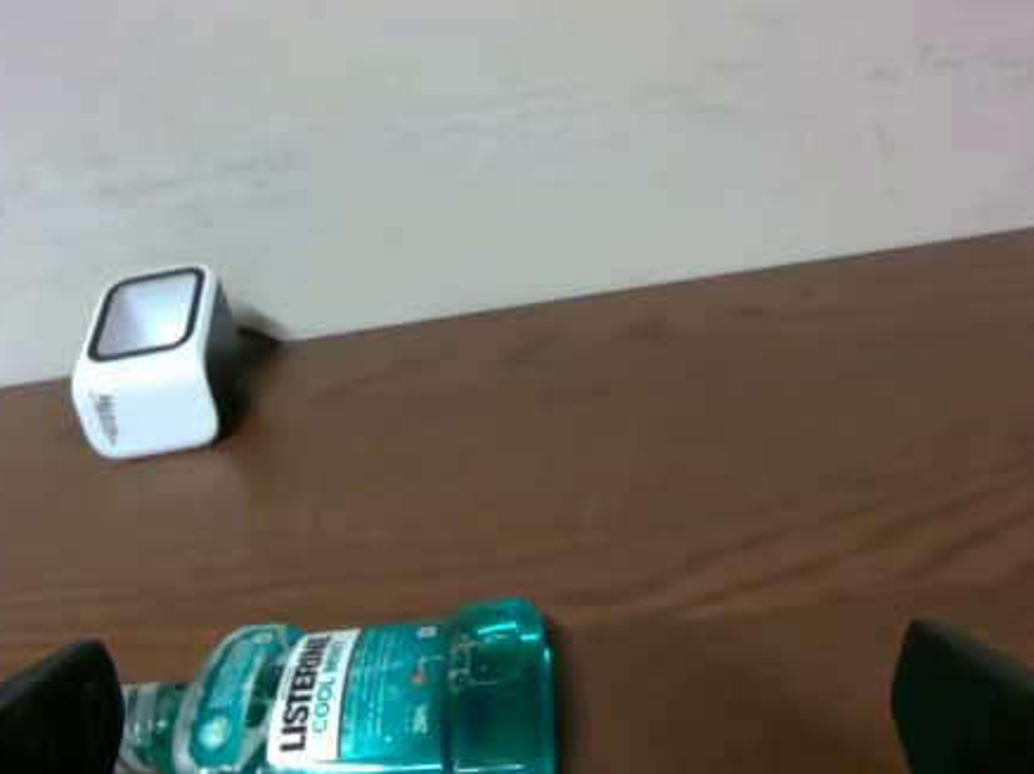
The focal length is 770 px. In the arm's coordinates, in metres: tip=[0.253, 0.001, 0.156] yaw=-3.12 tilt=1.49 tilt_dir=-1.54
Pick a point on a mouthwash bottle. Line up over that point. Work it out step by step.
Mouthwash bottle: at (398, 711)
Where the gripper would land: below the image
Gap right in the image ≈ -0.053 m
Gap up in the image ≈ 0.106 m
Image right, in the arm's axes = (cos(yaw), sin(yaw)) = (cos(-3.12), sin(-3.12)) = (-1.000, -0.022)
Image up, in the arm's axes = (-sin(yaw), cos(yaw)) = (0.022, -1.000)
Move = gap right × image right + gap up × image up = -0.053 × (-1.000, -0.022) + 0.106 × (0.022, -1.000) = (0.055, -0.105) m
Target = tip + move = (0.253, 0.001) + (0.055, -0.105) = (0.308, -0.104) m
Distance to move = √(0.055² + (-0.105)²) = 0.119 m
Lined up already (within 0.02 m)? 0.119 ≥ 0.02, so no
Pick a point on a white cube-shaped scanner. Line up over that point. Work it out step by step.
White cube-shaped scanner: at (157, 365)
Where the gripper would land: below the image
Gap right in the image ≈ -0.224 m
Gap up in the image ≈ 0.360 m
Image right, in the arm's axes = (cos(yaw), sin(yaw)) = (cos(-3.12), sin(-3.12)) = (-1.000, -0.022)
Image up, in the arm's axes = (-sin(yaw), cos(yaw)) = (0.022, -1.000)
Move = gap right × image right + gap up × image up = -0.224 × (-1.000, -0.022) + 0.360 × (0.022, -1.000) = (0.232, -0.355) m
Target = tip + move = (0.253, 0.001) + (0.232, -0.355) = (0.485, -0.354) m
Distance to move = √(0.232² + (-0.355)²) = 0.424 m
Lined up already (within 0.02 m)? 0.424 ≥ 0.02, so no
